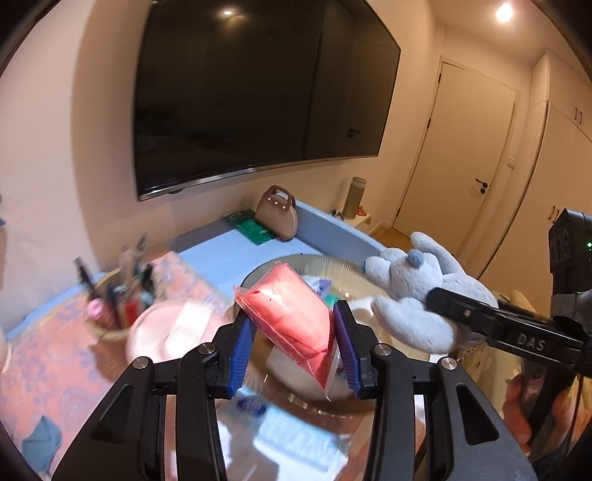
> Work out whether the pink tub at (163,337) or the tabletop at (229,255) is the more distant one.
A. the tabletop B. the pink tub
A
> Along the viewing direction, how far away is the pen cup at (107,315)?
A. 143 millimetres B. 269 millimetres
A
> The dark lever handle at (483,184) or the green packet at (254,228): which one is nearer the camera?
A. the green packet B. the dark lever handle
A
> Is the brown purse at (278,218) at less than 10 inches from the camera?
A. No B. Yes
A
